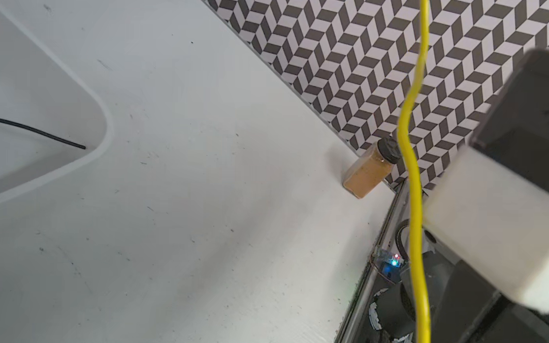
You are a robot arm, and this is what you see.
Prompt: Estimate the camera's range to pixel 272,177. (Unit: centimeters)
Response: 52.9 cm

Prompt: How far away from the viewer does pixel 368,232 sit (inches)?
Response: 21.7 in

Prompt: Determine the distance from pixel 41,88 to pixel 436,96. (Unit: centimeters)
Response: 53.6 cm

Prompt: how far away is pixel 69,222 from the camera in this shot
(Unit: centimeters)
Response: 37.6 cm

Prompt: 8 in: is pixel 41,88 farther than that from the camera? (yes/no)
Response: yes

